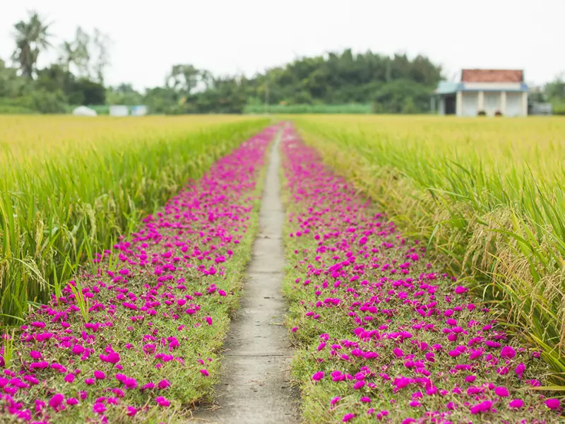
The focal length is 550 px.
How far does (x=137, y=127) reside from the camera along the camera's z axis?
518 inches

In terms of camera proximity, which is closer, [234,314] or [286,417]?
[286,417]

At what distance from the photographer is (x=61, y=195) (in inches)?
173

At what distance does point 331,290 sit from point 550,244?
5.47 ft

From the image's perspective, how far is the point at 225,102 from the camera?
72.6 meters

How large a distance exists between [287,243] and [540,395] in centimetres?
361

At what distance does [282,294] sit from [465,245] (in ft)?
4.96

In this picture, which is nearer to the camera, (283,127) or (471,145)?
(471,145)

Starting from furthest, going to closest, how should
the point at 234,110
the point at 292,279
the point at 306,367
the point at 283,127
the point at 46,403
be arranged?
1. the point at 234,110
2. the point at 283,127
3. the point at 292,279
4. the point at 306,367
5. the point at 46,403

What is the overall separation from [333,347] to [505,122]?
18154mm

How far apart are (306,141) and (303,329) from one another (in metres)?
17.5

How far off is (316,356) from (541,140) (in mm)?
6205

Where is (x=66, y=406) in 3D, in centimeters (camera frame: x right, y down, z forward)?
(-96, 87, 244)

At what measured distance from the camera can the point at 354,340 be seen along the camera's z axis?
3.33 m

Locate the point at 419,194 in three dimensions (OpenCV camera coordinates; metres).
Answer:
(1.34, -0.17, 5.38)

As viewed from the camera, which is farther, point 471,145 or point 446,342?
point 471,145

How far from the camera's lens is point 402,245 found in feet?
17.4

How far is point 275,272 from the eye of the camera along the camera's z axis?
5.21 metres

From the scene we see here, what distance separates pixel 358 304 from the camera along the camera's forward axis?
12.4 feet

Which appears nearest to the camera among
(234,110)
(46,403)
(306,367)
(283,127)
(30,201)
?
(46,403)

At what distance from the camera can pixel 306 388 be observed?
2877 mm

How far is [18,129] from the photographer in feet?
34.3

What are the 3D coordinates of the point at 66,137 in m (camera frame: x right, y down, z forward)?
(-3.27, -1.13, 8.33)
